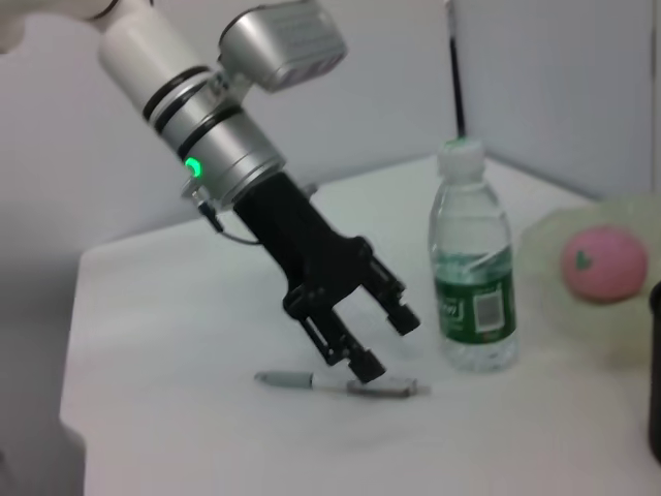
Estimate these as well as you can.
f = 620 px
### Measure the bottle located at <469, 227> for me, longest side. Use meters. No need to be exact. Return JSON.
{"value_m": 0.18}

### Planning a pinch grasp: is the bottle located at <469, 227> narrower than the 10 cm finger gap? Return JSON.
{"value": true}

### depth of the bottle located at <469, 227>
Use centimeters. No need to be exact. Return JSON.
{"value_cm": 44}

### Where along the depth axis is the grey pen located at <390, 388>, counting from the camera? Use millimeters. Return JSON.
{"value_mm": 480}

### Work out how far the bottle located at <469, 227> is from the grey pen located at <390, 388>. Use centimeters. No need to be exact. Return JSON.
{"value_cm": 14}

